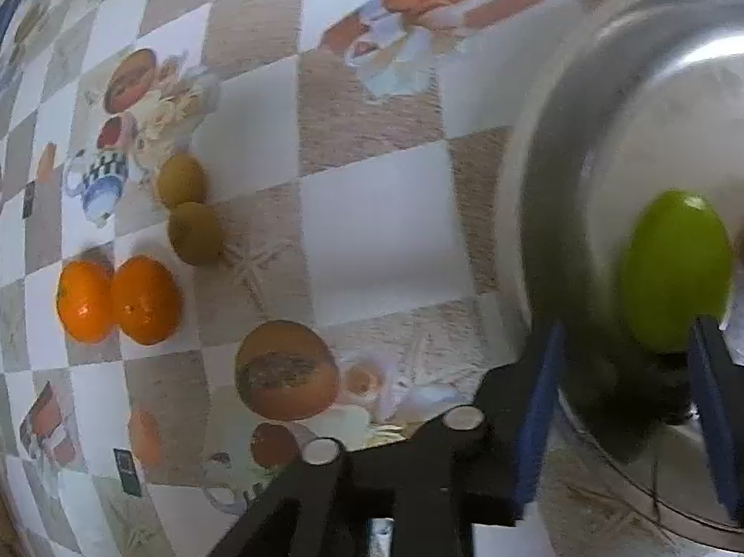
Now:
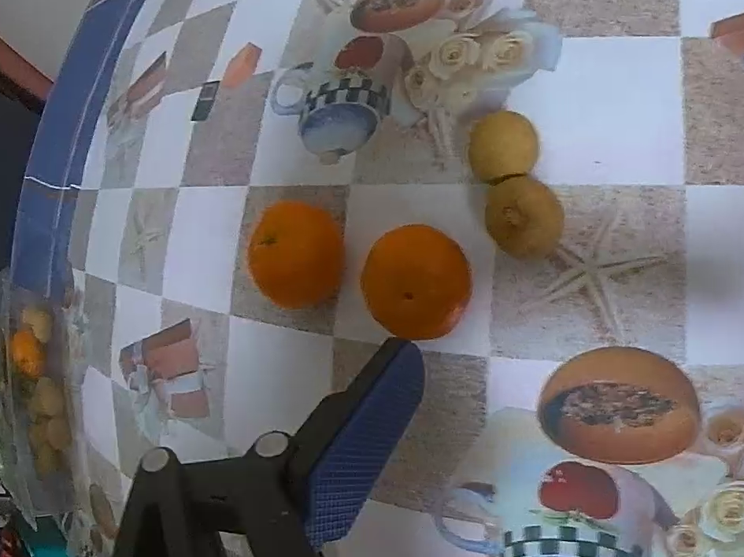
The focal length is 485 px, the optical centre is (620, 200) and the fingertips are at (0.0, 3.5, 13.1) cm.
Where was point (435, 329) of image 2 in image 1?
[160, 333]
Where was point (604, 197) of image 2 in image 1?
[247, 203]
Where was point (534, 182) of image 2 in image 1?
[195, 205]
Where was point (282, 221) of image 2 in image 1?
[68, 276]
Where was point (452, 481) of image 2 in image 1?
[204, 456]
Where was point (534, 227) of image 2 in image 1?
[190, 241]
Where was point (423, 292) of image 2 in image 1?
[137, 303]
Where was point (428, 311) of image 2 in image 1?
[146, 317]
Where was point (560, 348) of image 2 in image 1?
[239, 332]
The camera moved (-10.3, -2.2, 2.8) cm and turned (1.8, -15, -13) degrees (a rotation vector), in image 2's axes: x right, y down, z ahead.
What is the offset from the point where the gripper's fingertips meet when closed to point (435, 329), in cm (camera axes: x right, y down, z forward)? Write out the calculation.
In image 1: (160, 333)
Lens distortion: too large to triangulate
Estimated depth ≈ 14.0 cm
Right of the camera ≈ -5.8 cm
Down from the camera ≈ 4.0 cm
From the fingertips = (right, down, depth) - fingertips = (-5.8, 4.0, 14.0) - (0.0, 3.5, 13.1) = (-5.8, 0.5, 0.9) cm
Between the fingers? no
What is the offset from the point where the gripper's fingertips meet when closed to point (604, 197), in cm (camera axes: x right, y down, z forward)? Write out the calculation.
In image 1: (247, 203)
Lens distortion: too large to triangulate
Estimated depth ≈ 17.0 cm
Right of the camera = (x - centre x) × depth / focal length = (604 - 620) × 17.0 / 485 = -0.6 cm
Down from the camera = (y - centre y) × depth / focal length = (197 - 200) × 17.0 / 485 = -0.1 cm
From the fingertips = (right, down, depth) - fingertips = (-0.6, -0.1, 17.0) - (0.0, 3.5, 13.1) = (-0.6, -3.6, 3.9) cm
Between the fingers? no
